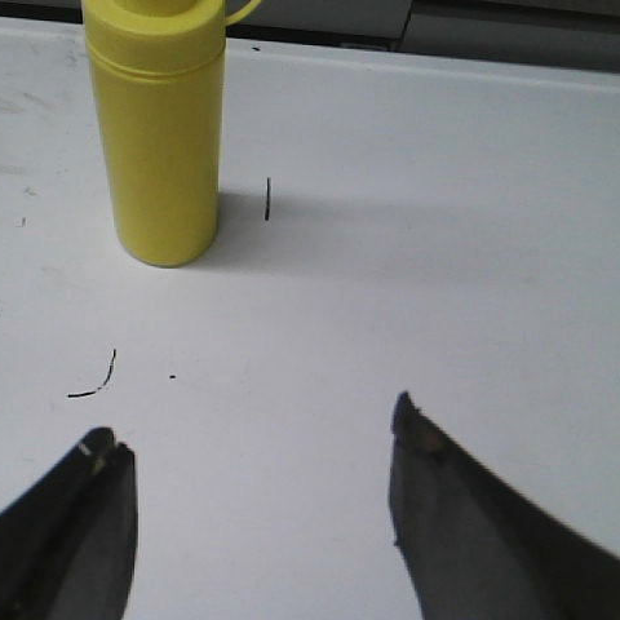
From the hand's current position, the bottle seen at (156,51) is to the left.
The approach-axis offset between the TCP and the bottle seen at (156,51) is 184 mm.
